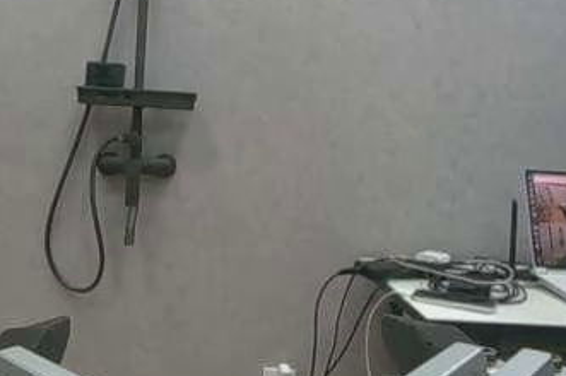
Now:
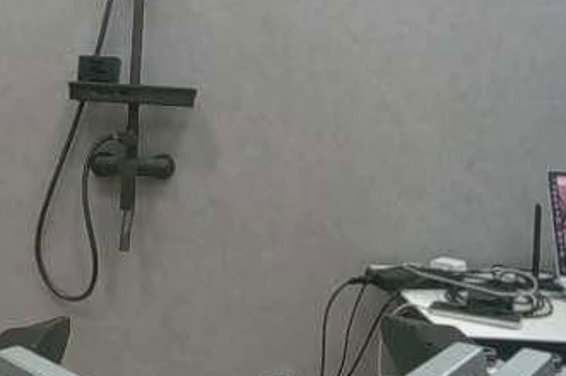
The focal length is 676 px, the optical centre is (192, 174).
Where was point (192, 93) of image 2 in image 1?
[192, 97]
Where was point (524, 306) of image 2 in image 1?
[500, 294]
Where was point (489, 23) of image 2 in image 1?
[471, 30]
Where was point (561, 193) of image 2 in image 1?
[537, 190]
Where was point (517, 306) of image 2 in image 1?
[494, 294]
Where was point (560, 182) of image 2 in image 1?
[536, 179]
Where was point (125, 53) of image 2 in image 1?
[130, 60]
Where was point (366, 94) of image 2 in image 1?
[356, 98]
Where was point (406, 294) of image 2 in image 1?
[391, 284]
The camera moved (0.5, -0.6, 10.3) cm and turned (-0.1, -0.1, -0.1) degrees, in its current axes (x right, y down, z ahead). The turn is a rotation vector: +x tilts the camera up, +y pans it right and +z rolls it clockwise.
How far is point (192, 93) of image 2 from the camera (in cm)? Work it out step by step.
In image 1: (192, 97)
Lens distortion: small
With the camera's turn undone = (192, 97) rotated by (0.1, 0.1, 0.1) degrees = (193, 96)
Shift in y = 96 - 93 = 3 px, too small to triangulate
Estimated depth: about 147.8 cm
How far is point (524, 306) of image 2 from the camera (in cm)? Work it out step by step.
In image 1: (500, 294)
Lens distortion: small
With the camera's turn undone = (500, 294) rotated by (0.1, 0.1, 0.1) degrees = (501, 293)
Shift in x = 501 - 524 = -23 px
Pixels from centre = 501 - 192 = 309 px
Depth = (focal length * move right - pixels from centre * move ahead) / shift = (676 * 0.5 - 309 * 10.3) / (-23) = (338 - 3182.7) / (-23) = -2844.7 / (-23) = 123.7 cm
